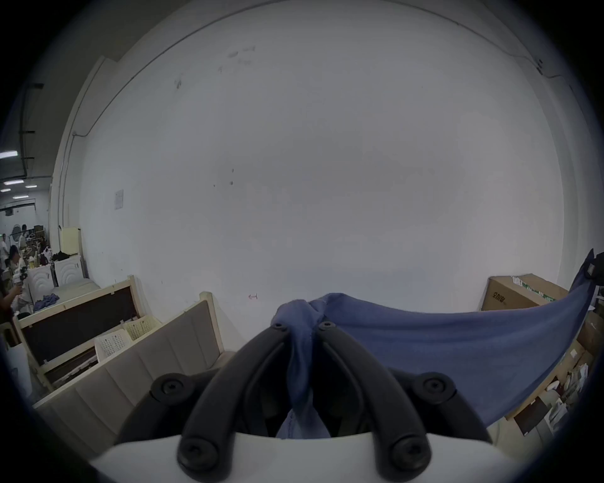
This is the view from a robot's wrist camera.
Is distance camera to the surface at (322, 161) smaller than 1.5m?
Yes

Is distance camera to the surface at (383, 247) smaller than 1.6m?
Yes

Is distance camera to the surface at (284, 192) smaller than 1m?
Yes

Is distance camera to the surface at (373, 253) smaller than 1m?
Yes

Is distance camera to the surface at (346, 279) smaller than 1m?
Yes

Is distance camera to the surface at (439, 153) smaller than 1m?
Yes

